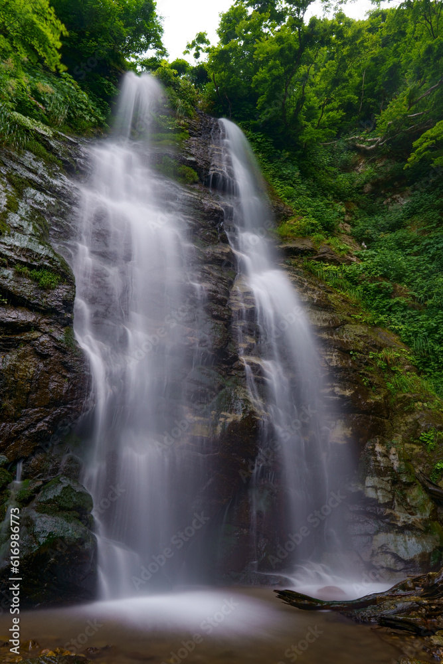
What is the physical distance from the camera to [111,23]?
44.7ft

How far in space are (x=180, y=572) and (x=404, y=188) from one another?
14.4 meters

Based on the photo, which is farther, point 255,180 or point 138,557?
point 255,180

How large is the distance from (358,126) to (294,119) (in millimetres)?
3829

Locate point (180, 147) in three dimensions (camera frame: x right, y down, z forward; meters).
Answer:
(-1.50, -6.81, 12.85)

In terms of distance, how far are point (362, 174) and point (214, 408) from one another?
527 inches

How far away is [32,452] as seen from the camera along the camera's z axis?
425cm

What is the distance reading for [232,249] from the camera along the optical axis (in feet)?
32.6

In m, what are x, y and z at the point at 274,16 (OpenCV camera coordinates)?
(2.13, -12.65, 13.97)

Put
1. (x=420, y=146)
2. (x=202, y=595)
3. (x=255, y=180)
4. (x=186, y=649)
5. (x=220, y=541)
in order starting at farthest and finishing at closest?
(x=255, y=180) → (x=420, y=146) → (x=220, y=541) → (x=202, y=595) → (x=186, y=649)

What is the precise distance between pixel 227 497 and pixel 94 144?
1093 cm

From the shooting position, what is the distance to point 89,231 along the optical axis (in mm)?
7867

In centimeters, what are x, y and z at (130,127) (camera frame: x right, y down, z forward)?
(-348, -785, 1332)

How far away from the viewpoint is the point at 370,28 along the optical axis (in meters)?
18.5

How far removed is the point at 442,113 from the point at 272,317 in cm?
1074

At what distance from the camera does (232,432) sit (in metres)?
6.01

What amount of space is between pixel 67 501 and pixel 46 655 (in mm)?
1697

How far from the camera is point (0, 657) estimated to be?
2.54 m

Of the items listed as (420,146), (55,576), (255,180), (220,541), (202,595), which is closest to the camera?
(55,576)

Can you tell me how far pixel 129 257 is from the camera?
8.06 metres

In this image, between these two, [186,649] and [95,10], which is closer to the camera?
[186,649]

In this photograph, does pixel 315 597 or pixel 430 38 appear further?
pixel 430 38

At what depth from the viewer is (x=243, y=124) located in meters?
17.3
